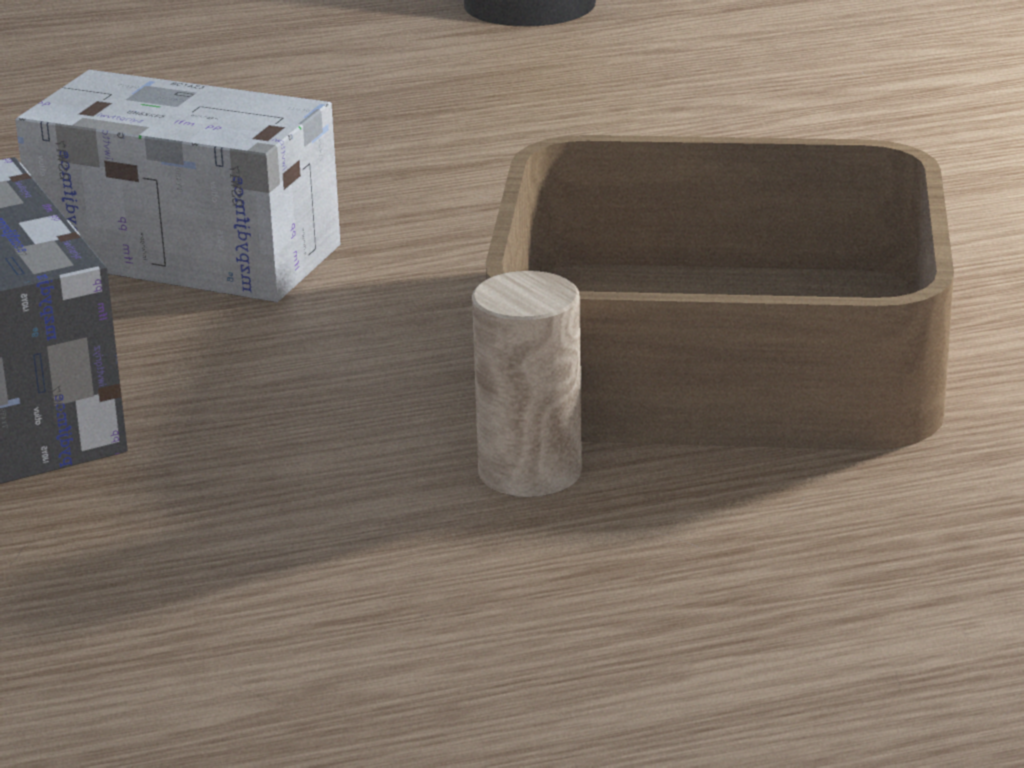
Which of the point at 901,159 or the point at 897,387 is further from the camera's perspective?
the point at 901,159

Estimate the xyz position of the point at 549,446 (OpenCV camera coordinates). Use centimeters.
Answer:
(1.4, 2.3, 92.9)

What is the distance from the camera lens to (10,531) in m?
0.926

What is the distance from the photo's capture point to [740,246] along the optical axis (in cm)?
109.8

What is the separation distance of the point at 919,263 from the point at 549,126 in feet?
0.857

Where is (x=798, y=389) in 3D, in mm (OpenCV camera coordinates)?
(110, 2, 954)

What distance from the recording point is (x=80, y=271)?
0.934 metres

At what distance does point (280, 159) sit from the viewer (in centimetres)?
106.9

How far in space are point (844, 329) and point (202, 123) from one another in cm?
31.5

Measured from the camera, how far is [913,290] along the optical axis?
1.079 m

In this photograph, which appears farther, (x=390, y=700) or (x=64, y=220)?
(x=64, y=220)

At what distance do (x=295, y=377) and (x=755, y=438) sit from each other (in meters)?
0.197

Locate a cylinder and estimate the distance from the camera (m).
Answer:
[527, 383], 0.914 m

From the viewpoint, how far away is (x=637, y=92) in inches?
51.11

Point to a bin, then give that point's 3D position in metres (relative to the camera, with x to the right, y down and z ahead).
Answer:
(743,246), at (0.103, -0.061, 1.098)

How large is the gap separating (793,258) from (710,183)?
0.169 ft

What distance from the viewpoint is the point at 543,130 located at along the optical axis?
1256 millimetres

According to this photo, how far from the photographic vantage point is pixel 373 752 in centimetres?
80.1

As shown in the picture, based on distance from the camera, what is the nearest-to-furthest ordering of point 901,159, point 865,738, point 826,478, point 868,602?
point 865,738
point 868,602
point 826,478
point 901,159
